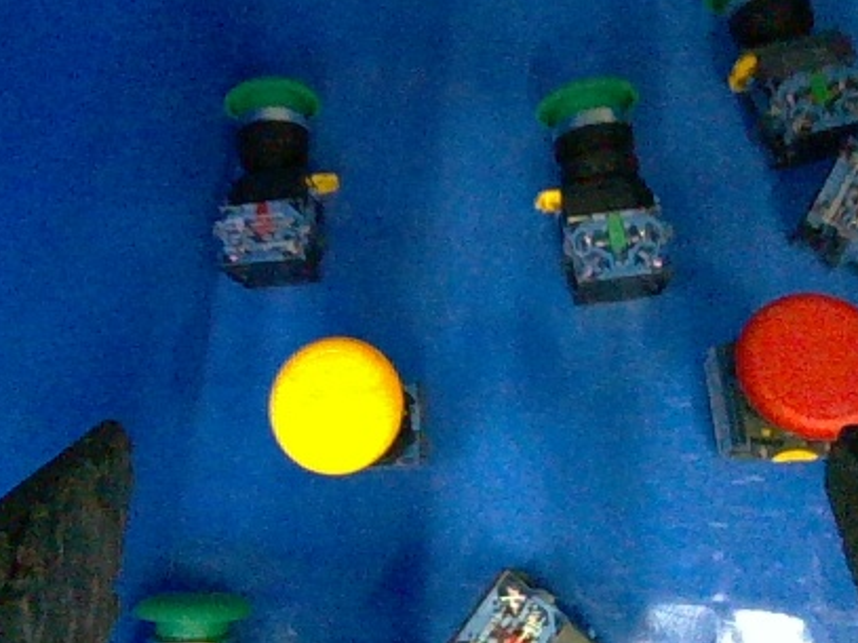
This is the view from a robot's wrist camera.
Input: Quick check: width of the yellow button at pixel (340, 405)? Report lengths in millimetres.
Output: 38 millimetres
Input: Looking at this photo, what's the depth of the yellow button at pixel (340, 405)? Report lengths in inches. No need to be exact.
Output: 9 inches
